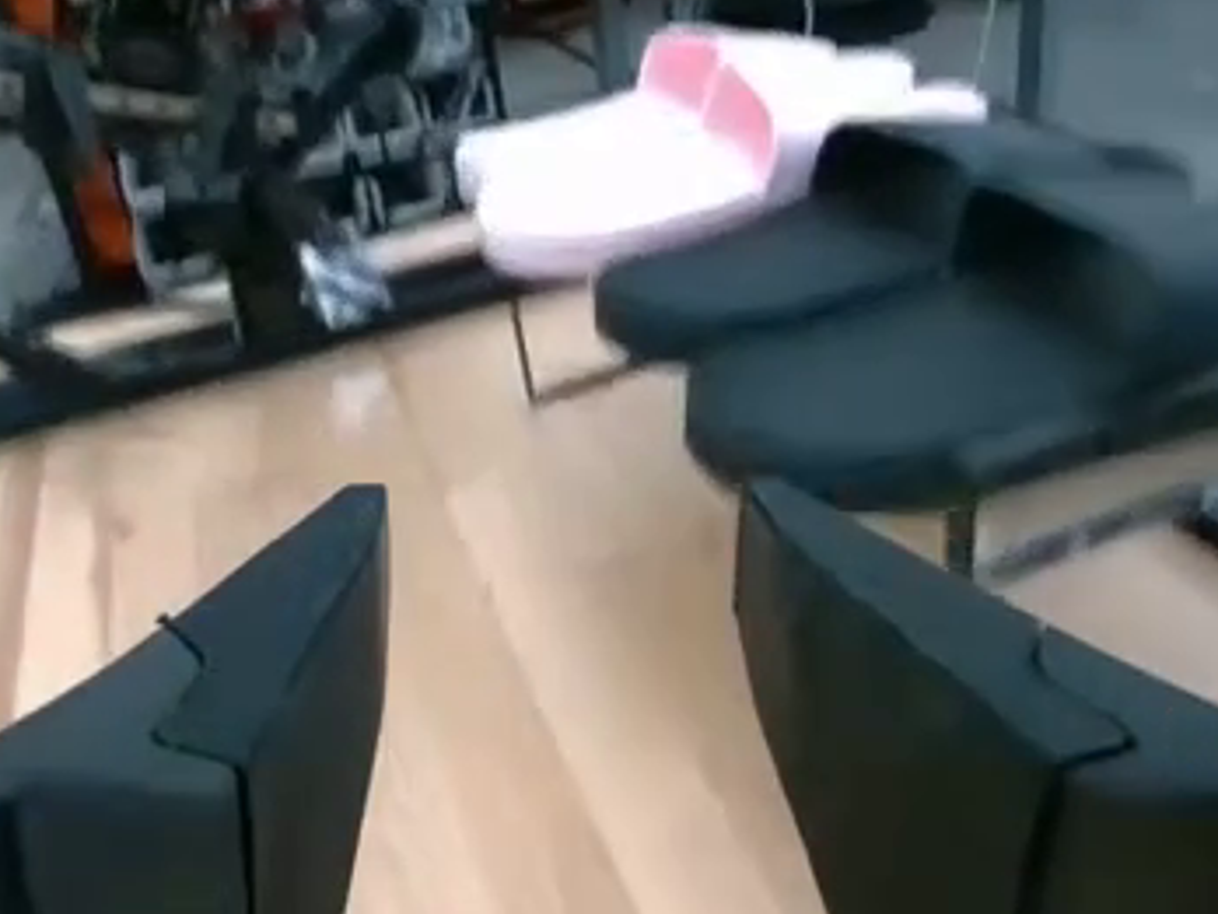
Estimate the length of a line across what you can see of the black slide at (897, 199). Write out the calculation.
Actual size ≈ 20.1 cm
Edges: (596, 298), (1075, 141)
Size in the image = √((1075 - 596)² + (298 - 141)²) = 504 px
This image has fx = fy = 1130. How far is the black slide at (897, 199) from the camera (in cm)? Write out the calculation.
Depth = focal length × actual size / size in the image = 1130 × 20.1 / 504 = 45.1 cm
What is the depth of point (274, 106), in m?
0.687
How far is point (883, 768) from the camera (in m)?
0.075
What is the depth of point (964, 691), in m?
0.065
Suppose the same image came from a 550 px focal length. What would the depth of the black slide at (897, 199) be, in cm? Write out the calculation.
Depth = focal length × actual size / size in the image = 550 × 20.1 / 504 = 21.9 cm
